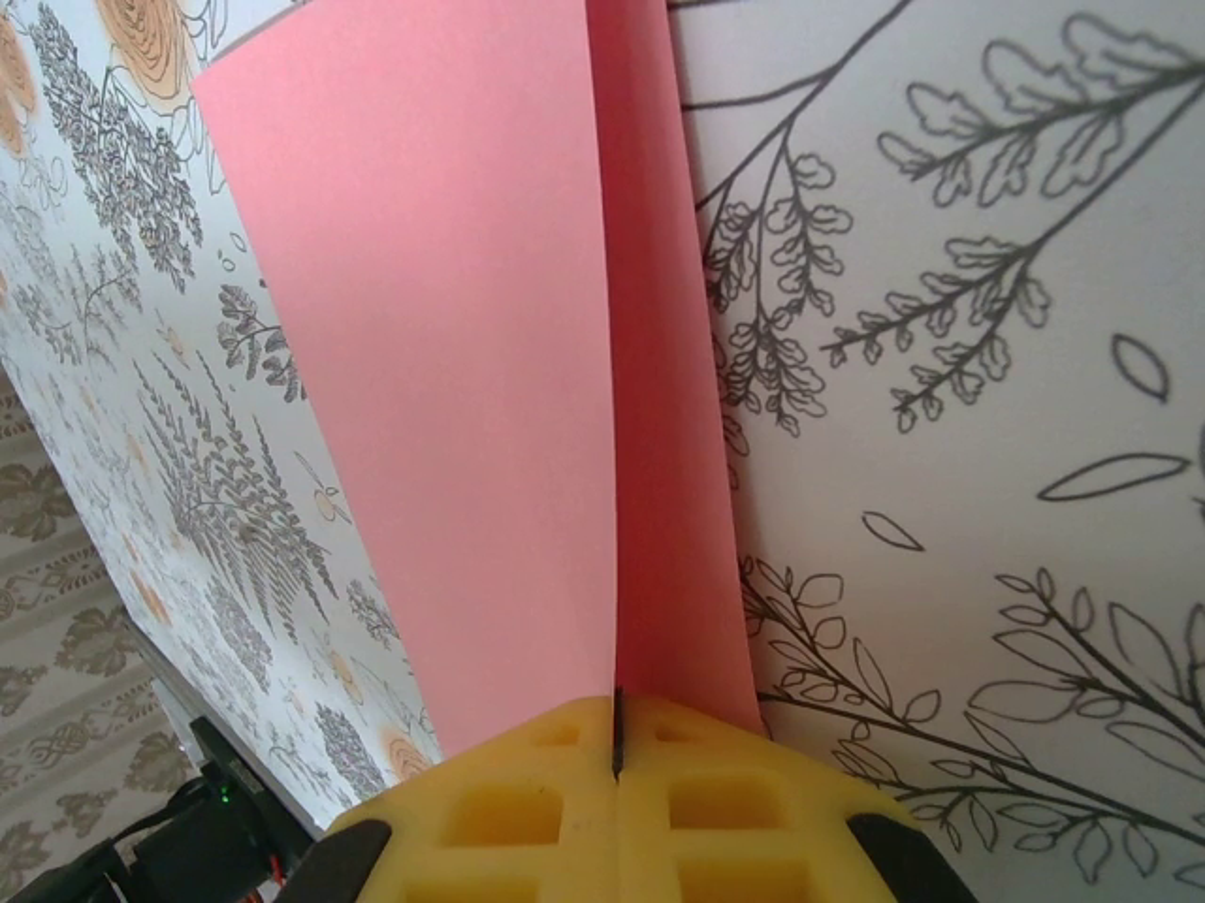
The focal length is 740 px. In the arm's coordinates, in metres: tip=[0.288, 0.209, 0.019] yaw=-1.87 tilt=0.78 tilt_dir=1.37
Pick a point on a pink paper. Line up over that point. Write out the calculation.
Pink paper: pixel (407, 145)
Going straight down, the gripper lands at: (665, 689)
Gap right in the picture ~ -0.041 m
Gap up in the picture ~ 0.066 m
Picture right, in the arm's axes = (cos(yaw), sin(yaw)) = (cos(-1.87), sin(-1.87)) = (-0.295, -0.956)
Picture up, in the arm's axes = (-sin(yaw), cos(yaw)) = (0.956, -0.295)
Move = gap right * picture right + gap up * picture up = -0.041 * (-0.295, -0.956) + 0.066 * (0.956, -0.295) = (0.075, 0.020) m
New position = tip + move = (0.288, 0.209) + (0.075, 0.020) = (0.363, 0.229) m
Length of the move = sqrt(0.075**2 + 0.020**2) = 0.078 m
Lined up before the move (within 0.02 m)? 0.078 >= 0.02, so no
